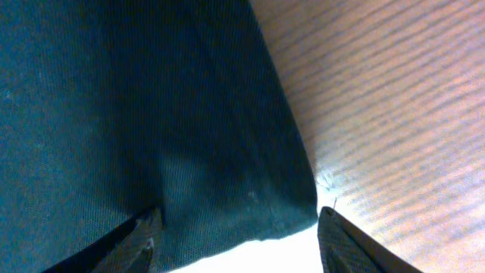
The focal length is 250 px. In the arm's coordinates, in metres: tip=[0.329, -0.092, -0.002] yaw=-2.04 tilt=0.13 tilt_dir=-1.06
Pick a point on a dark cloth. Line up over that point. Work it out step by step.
Dark cloth: pixel (147, 121)
Spot straight below the gripper: (238, 216)
Offset right in the picture ~ -0.033 m
Offset up in the picture ~ 0.039 m
Picture right, in the arm's axes = (cos(yaw), sin(yaw)) = (cos(-2.04), sin(-2.04)) = (-0.452, -0.892)
Picture up, in the arm's axes = (-sin(yaw), cos(yaw)) = (0.892, -0.452)
Move = offset right * picture right + offset up * picture up = -0.033 * (-0.452, -0.892) + 0.039 * (0.892, -0.452) = (0.050, 0.012) m
Goal = tip + move = (0.329, -0.092) + (0.050, 0.012) = (0.379, -0.080) m
Distance to move = sqrt(0.050**2 + 0.012**2) = 0.051 m
Lined up to begin with (within 0.02 m)? 0.051 >= 0.02, so no
